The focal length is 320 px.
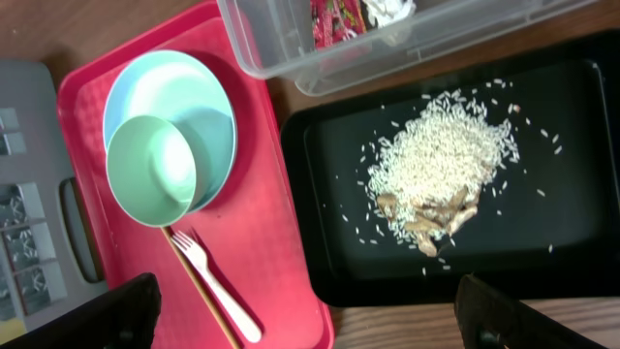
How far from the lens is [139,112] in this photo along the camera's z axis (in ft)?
1.25

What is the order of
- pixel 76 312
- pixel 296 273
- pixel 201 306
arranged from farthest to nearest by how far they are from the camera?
pixel 201 306
pixel 296 273
pixel 76 312

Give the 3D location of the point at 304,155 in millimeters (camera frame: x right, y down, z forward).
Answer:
(-2, -18, 320)

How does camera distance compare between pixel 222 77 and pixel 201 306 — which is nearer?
pixel 222 77

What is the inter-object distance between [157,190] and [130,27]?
0.20 m

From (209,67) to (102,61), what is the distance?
0.15 m

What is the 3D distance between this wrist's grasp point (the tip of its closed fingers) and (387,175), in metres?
0.22

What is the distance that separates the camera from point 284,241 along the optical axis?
343mm

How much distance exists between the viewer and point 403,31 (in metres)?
0.19

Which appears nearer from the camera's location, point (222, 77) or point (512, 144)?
point (512, 144)

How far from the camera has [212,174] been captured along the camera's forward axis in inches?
13.71

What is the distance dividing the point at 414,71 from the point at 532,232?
0.569ft

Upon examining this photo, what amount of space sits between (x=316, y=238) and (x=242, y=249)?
0.317 feet

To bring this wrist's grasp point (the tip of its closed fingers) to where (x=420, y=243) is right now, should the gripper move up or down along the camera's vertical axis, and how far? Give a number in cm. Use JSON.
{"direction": "down", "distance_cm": 3.1}

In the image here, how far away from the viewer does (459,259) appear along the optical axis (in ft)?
0.95

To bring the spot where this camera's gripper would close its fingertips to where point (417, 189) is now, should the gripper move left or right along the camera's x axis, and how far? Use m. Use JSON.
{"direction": "right", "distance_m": 0.101}

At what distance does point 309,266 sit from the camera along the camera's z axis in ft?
0.99

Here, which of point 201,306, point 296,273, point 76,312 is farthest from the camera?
point 201,306

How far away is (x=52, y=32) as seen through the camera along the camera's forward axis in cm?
42.2

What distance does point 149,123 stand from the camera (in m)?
0.34

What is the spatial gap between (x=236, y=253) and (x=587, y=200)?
0.34 meters

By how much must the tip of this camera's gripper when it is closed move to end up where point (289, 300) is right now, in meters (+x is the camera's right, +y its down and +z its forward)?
(-0.020, 0.106, 0.254)

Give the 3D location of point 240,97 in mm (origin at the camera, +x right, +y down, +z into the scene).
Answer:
(-72, -83, 340)

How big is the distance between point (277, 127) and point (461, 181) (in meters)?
0.18

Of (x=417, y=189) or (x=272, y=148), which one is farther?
(x=272, y=148)

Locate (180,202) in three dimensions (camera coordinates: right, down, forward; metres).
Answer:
(-0.151, 0.034, 0.375)

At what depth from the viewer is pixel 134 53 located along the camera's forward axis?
1.228 ft
